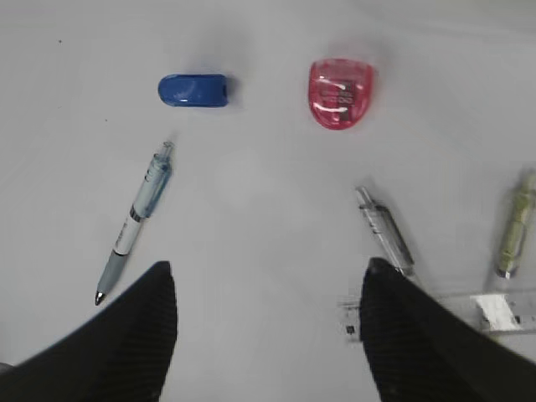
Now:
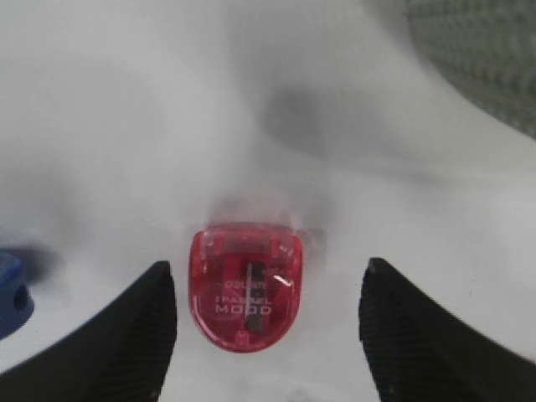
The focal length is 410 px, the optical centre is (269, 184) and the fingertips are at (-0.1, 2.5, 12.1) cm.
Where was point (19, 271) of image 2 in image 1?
[224, 78]
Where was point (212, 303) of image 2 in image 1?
[320, 98]
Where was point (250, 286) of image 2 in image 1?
[342, 90]
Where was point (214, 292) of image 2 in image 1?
[322, 92]
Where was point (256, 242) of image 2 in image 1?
[347, 66]
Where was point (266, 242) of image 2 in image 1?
[352, 66]
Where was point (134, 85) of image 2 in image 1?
out of view
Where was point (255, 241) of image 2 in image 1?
[346, 65]
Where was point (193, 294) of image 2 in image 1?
[310, 93]
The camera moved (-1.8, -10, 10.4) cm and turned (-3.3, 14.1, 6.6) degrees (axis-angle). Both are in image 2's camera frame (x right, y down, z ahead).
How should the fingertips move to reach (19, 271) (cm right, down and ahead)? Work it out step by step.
Match in image 1: (224, 78)
Lens distortion: small
Corrected for the turn = (224, 78) rotated by (3.3, -14.1, -6.6) degrees = (101, 57)
Parallax in y = 57 − 271 = -214 px
Pixels from centre = 57 − 184 = -127 px
Depth = (focal length × move down − pixels from centre × move ahead) ÷ parallax = (410 × (-10) − (-127) × 10.4) ÷ (-214) = (-4100 − (-1320.8)) ÷ (-214) = -2779.2 ÷ (-214) = 13.0 cm
Right of the camera = (x − centre x) × depth ÷ focal length = (19 − 269) × 13.0 ÷ 410 = -7.9 cm
Down from the camera = (y − centre y) × depth ÷ focal length = (271 − 184) × 13.0 ÷ 410 = 2.8 cm
Offset = (right, down, depth) − fingertips = (-7.9, 2.8, 13.0) − (-0.1, 2.5, 12.1) = (-7.8, 0.3, 0.9) cm
Between the fingers? no
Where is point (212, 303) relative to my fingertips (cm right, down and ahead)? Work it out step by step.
Match in image 1: (320, 98)
Lens distortion: small
Corrected for the turn = (320, 98) rotated by (3.3, -14.1, -6.6) degrees = (207, 73)
Parallax in y = 73 − 303 = -230 px
Pixels from centre = 73 − 184 = -111 px
Depth = (focal length × move down − pixels from centre × move ahead) ÷ parallax = (410 × (-10) − (-111) × 10.4) ÷ (-230) = (-4100 − (-1154.4)) ÷ (-230) = -2945.6 ÷ (-230) = 12.8 cm
Right of the camera = (x − centre x) × depth ÷ focal length = (212 − 269) × 12.8 ÷ 410 = -1.8 cm
Down from the camera = (y − centre y) × depth ÷ focal length = (303 − 184) × 12.8 ÷ 410 = 3.7 cm
Offset = (right, down, depth) − fingertips = (-1.8, 3.7, 12.8) − (-0.1, 2.5, 12.1) = (-1.7, 1.2, 0.7) cm
Between the fingers? maybe
